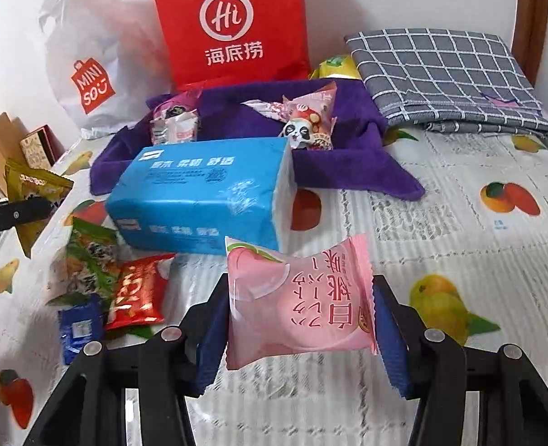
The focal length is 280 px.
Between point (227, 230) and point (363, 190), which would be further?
point (363, 190)

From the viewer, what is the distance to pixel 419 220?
21.8 centimetres

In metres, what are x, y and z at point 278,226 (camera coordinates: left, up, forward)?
(-0.003, -0.003, 0.195)

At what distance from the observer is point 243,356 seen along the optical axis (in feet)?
0.309

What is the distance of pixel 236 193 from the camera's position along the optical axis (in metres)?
0.187

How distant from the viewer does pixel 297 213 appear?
0.811 ft

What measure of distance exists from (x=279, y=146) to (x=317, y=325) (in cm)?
15.9

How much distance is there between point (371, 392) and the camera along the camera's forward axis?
0.135 metres

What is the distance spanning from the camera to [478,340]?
5.41 inches

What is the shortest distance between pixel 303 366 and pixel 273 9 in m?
0.423

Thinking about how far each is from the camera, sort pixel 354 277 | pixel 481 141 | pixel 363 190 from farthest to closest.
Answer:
pixel 481 141, pixel 363 190, pixel 354 277

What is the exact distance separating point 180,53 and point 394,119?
0.350 m

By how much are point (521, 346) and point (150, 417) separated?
0.217 meters

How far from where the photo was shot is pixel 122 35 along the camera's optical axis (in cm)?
33.4

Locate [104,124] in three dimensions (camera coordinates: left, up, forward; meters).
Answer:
(0.336, 0.183, 0.447)

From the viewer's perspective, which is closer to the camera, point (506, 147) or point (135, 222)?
point (135, 222)

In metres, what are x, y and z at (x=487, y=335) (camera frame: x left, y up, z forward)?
(-0.143, -0.080, 0.137)

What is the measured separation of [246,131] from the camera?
0.356 metres

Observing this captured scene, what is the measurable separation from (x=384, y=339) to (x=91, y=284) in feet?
0.716

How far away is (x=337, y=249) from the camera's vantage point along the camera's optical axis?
0.112 metres

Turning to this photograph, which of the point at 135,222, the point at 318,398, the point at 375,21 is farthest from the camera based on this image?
the point at 375,21

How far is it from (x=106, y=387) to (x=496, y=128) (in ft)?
1.529

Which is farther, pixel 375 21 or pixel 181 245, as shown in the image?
pixel 375 21
